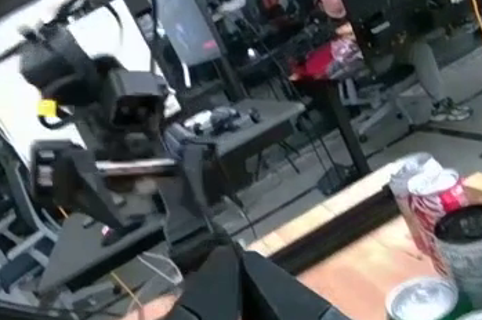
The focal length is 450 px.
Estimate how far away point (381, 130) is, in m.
3.419
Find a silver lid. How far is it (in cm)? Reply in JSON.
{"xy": [421, 300], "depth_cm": 34.8}
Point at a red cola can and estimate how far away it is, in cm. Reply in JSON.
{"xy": [437, 195], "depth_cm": 48.4}
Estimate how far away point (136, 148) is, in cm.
42.6
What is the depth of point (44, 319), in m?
0.658
